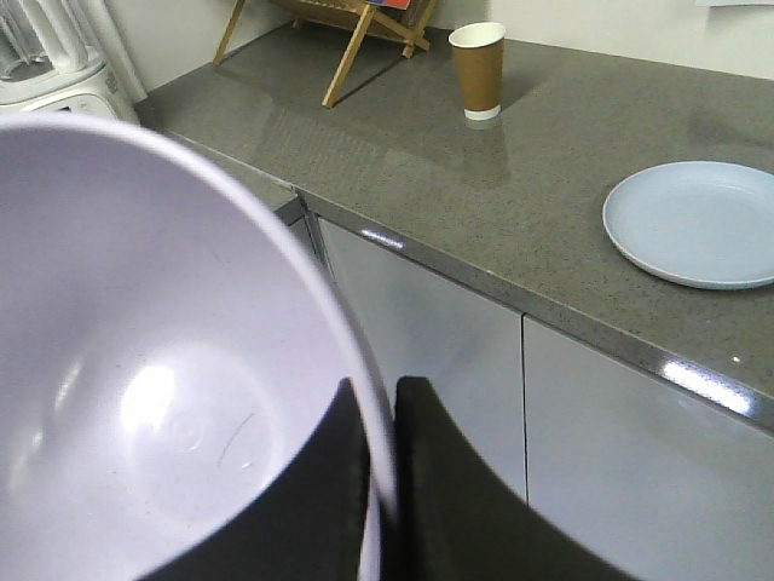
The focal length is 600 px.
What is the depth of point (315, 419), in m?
0.153
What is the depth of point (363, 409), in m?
0.101
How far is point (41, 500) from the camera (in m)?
0.160
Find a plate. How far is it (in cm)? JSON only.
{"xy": [692, 223], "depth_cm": 71.3}
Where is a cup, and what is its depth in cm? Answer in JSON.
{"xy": [477, 42], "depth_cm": 97.2}
